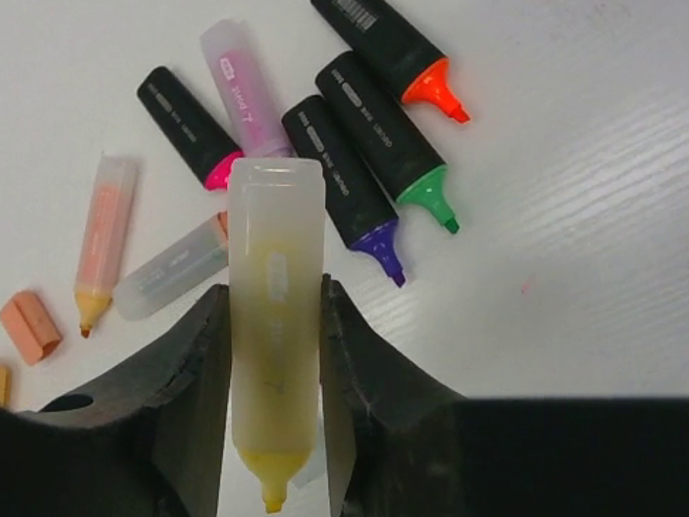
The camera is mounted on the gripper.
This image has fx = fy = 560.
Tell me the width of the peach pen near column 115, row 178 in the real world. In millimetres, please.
23 mm
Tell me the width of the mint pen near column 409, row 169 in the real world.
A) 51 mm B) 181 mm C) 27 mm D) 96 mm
C
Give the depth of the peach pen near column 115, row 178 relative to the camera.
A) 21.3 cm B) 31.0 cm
B
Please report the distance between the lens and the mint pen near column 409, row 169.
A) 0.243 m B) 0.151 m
A
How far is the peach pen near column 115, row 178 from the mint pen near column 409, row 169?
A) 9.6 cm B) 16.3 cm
B
